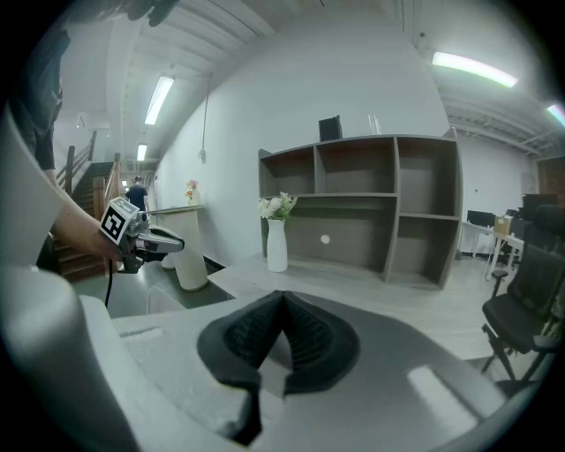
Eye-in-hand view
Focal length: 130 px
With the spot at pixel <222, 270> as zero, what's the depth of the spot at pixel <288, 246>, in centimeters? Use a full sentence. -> Measured from the camera, the spot at pixel <288, 246> sits behind the spot at pixel <222, 270> by 23.9 cm.
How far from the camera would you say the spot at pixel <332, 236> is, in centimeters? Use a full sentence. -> Seen from the camera, the spot at pixel <332, 236> lies at a depth of 67.7 cm.
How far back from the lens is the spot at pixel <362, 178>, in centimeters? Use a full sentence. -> From where the picture was taken, the spot at pixel <362, 178> is about 53.7 cm away.
